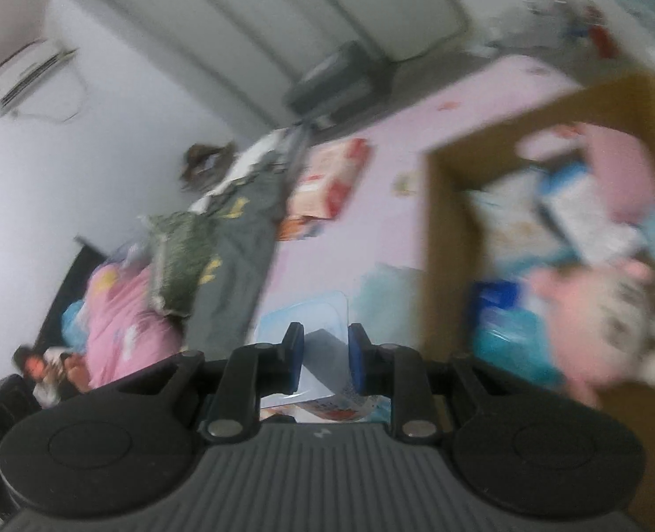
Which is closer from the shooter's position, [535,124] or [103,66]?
[535,124]

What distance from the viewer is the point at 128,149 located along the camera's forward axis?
2609 mm

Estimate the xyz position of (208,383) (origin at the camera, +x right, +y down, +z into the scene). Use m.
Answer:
(-0.032, 0.032, 0.081)

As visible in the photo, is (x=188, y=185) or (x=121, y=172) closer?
(x=121, y=172)

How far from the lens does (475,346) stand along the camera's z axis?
28.6 cm

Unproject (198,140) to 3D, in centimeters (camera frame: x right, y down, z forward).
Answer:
(-128.5, -124.5, 293.9)

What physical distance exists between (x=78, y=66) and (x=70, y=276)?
209.7 centimetres

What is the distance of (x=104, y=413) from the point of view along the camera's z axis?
5.4cm

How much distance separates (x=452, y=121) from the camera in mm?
522

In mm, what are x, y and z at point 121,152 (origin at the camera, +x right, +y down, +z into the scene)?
(-1946, -1055, 2548)

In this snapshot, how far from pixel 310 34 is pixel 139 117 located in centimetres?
190.4

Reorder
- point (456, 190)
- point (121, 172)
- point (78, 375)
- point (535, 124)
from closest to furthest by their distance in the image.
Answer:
point (535, 124) → point (456, 190) → point (78, 375) → point (121, 172)

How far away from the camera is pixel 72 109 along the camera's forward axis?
7.022ft

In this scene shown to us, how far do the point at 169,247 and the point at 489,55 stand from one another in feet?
5.910

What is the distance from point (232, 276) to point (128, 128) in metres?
2.949

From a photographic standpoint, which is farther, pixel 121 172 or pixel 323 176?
pixel 121 172

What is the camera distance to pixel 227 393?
0.227 feet

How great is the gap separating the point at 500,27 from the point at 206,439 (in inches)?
81.45

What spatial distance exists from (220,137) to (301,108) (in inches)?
46.43

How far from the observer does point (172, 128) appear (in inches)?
110.89

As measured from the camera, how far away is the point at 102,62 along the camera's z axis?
2.121 m

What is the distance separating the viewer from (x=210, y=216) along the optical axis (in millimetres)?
1156

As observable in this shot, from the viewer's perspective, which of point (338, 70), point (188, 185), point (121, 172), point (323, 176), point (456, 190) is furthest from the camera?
point (188, 185)
